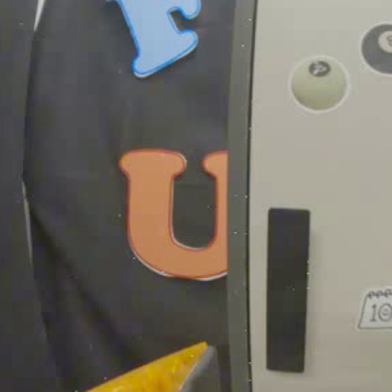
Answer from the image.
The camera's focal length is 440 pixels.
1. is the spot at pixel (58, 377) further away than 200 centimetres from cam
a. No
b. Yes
a.
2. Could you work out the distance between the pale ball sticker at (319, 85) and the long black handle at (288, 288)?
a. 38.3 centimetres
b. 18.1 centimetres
b.
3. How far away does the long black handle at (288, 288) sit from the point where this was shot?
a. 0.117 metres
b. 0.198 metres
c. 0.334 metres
c.
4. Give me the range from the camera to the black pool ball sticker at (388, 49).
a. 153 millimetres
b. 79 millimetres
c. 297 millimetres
c.
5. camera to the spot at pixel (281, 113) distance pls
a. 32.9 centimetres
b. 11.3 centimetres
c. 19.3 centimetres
a.
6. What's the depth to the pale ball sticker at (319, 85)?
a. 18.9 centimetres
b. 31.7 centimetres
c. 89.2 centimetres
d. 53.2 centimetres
b.
